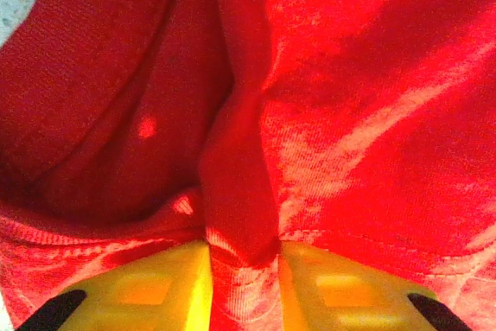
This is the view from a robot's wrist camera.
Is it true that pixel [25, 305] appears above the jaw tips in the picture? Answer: no
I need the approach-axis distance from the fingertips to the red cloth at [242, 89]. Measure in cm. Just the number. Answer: 0.6
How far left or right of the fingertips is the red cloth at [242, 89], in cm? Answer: 0.1 to the left
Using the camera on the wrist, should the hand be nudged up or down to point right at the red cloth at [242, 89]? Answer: up
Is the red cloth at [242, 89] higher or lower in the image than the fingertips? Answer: higher
